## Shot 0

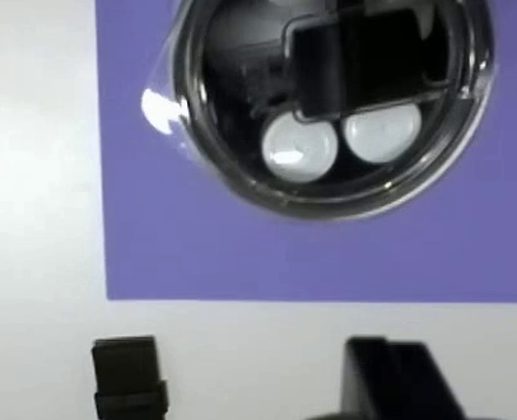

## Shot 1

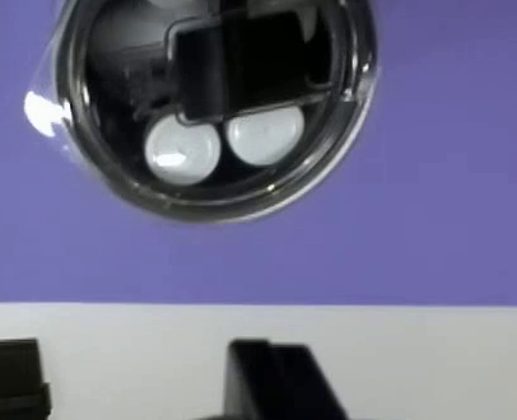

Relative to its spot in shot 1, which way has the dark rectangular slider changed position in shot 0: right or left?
right
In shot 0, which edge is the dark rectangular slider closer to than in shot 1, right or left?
right
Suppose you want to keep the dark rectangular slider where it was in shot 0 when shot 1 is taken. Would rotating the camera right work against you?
yes
